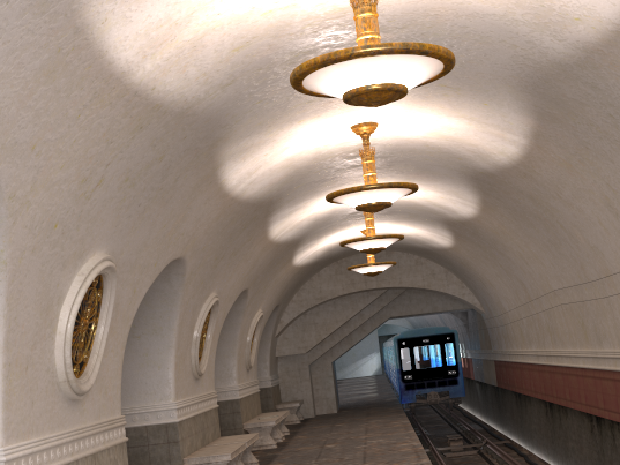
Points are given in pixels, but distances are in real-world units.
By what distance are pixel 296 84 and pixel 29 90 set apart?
61.3 inches

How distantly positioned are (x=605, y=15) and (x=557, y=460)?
44.0 ft

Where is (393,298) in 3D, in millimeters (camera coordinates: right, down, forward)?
(2193, 1737, 26871)

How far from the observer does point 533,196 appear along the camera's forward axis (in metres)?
12.6

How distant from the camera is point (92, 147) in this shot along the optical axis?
7.05m

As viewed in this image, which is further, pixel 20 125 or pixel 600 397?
pixel 600 397

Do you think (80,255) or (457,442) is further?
(457,442)

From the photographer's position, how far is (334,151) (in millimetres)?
12225

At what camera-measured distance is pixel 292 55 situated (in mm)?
8117

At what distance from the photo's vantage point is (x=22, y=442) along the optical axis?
716 centimetres

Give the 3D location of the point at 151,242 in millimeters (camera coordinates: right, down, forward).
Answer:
(-1520, 105, 9931)

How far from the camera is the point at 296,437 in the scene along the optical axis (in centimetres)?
2044

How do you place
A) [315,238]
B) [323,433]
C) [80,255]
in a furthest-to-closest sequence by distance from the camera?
[323,433]
[315,238]
[80,255]

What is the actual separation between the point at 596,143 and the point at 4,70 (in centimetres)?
570

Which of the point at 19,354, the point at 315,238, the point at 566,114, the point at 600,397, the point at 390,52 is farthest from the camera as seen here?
the point at 315,238

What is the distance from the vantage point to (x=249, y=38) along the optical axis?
7347 millimetres

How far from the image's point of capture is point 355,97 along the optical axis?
6180mm

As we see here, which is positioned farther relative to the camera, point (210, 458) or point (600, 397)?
point (600, 397)

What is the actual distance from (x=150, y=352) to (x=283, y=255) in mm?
6038

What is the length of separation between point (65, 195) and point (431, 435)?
24.3m

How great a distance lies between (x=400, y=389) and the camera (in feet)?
110

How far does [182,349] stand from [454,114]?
196 inches

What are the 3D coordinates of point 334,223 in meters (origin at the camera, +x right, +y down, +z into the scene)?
(0.44, -0.16, 18.48)
